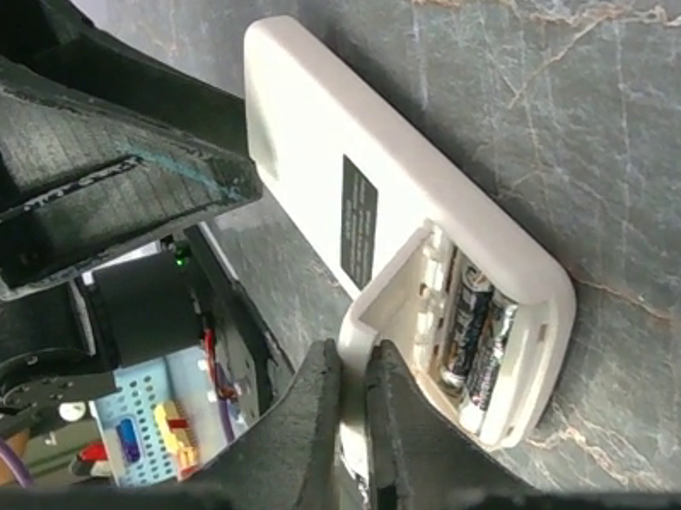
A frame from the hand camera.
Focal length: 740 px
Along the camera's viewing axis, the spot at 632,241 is 12.4 centimetres out.
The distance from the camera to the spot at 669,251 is 11.7 centimetres.
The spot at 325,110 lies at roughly 18.6 centimetres from the camera.
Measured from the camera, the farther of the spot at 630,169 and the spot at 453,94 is the spot at 453,94.
